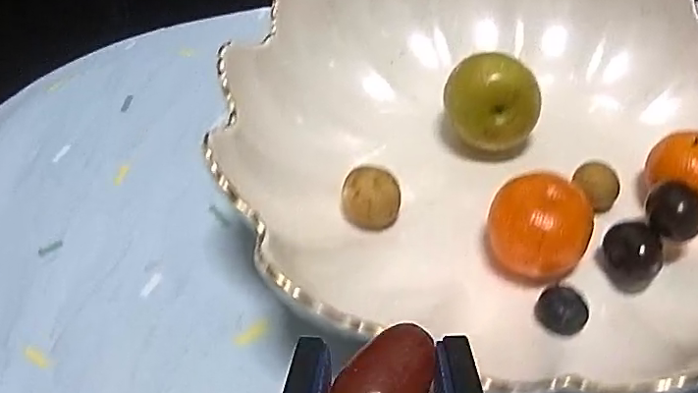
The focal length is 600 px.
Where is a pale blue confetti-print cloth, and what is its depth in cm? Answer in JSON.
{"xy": [106, 311], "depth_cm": 24.8}
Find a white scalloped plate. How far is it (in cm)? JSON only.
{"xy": [341, 84], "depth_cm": 31.0}
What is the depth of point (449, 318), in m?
0.235
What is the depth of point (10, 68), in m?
0.571
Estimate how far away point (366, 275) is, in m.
0.247
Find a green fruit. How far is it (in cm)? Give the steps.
Position in the image: (488, 94)
Endpoints: (450, 74), (533, 129)
Size in pixels = √((533 − 450)² + (129 − 74)²) = 100 px
Real size ≈ 4.8 cm
Distance = focal length × real size ÷ size in pixels = 600 × 4.8 ÷ 100 = 28.8 cm
